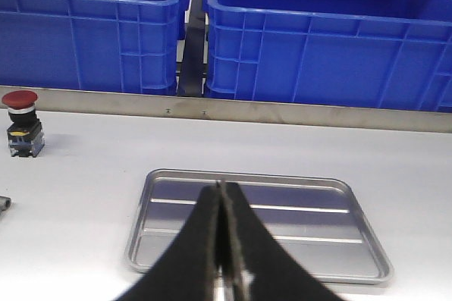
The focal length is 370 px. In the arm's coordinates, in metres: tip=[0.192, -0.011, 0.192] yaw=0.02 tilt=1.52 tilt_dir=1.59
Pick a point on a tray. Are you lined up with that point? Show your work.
Tray: at (307, 225)
Spot straight below the gripper: below the image
Offset right in the image ~ 0.097 m
Offset up in the image ~ 0.212 m
Image right, in the arm's axes = (cos(yaw), sin(yaw)) = (cos(0.02), sin(0.02)) = (1.000, 0.020)
Image up, in the arm's axes = (-sin(yaw), cos(yaw)) = (-0.020, 1.000)
Move = offset right * image right + offset up * image up = 0.097 * (1.000, 0.020) + 0.212 * (-0.020, 1.000) = (0.093, 0.214) m
Target = tip + move = (0.192, -0.011) + (0.093, 0.214) = (0.285, 0.203) m
Length of the move = sqrt(0.093**2 + 0.214**2) = 0.233 m
Lined up (within 0.02 m)? 0.233 >= 0.02, so no
